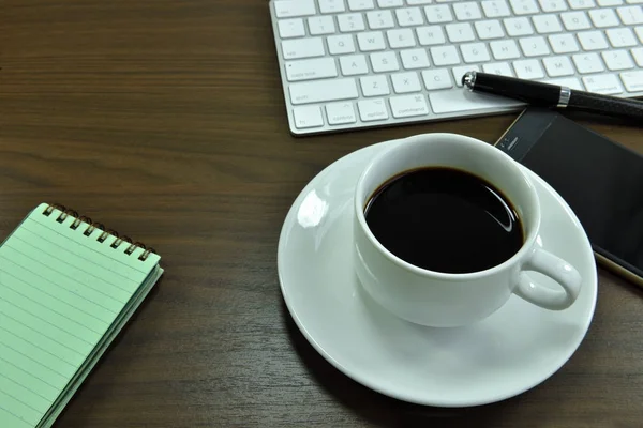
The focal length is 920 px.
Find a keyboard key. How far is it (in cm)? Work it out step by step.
Pixel: (466, 102)
Edges: (429, 101), (523, 103)
Apparent size = sqrt((523 - 429)^2 + (103 - 101)^2) = 94 px
Physical size ≈ 5.3 cm
Distance from the camera = focal length * physical size / apparent size = 920 * 5.3 / 94 = 51.9 cm
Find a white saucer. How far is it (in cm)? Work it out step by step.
Pixel: (410, 345)
Edges: (278, 263), (573, 351)
Apparent size = sqrt((573 - 278)^2 + (351 - 263)^2) = 308 px
Physical size ≈ 14.2 cm
Distance from the camera = focal length * physical size / apparent size = 920 * 14.2 / 308 = 42.4 cm
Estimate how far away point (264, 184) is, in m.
0.49
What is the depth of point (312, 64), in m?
0.53
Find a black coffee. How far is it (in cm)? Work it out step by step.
Pixel: (445, 220)
Edges: (367, 204), (522, 237)
Apparent size = sqrt((522 - 367)^2 + (237 - 204)^2) = 158 px
Physical size ≈ 7.3 cm
Distance from the camera = focal length * physical size / apparent size = 920 * 7.3 / 158 = 42.5 cm
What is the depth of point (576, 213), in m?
0.47
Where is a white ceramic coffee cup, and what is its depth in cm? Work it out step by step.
Pixel: (457, 288)
Edges: (360, 179), (566, 307)
Apparent size = sqrt((566 - 360)^2 + (307 - 179)^2) = 243 px
Physical size ≈ 10.7 cm
Distance from the camera = focal length * physical size / apparent size = 920 * 10.7 / 243 = 40.5 cm
